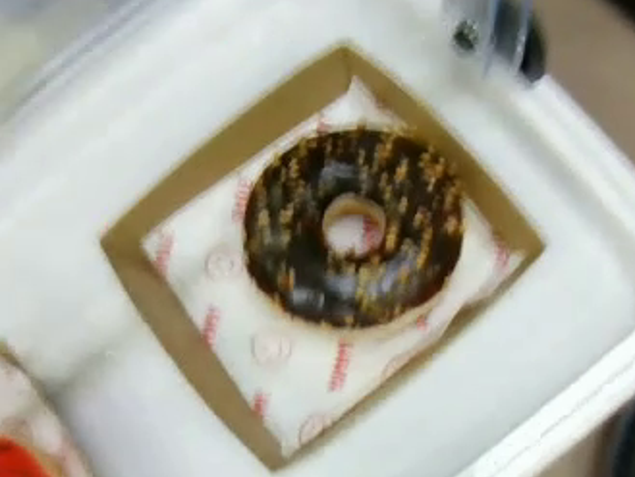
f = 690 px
Measured from the camera, the closer of pixel column 269, row 224 and pixel column 595, row 51 is pixel column 269, row 224.
In camera coordinates, pixel column 161, row 445 has a depth of 0.299 metres.
The distance between the camera and the brown donut seen at column 354, row 228 comes out to 0.292 metres.
For pixel column 37, row 336 versus pixel column 574, row 331, closer to the camera is pixel column 574, row 331.
In camera coordinates, pixel column 340, row 391 has a depth of 0.290 metres.
Pixel column 138, row 389 is at a depth of 0.309 metres.
As the crow flies, the brown donut seen at column 354, row 228 to pixel column 595, row 51 is 0.161 metres.
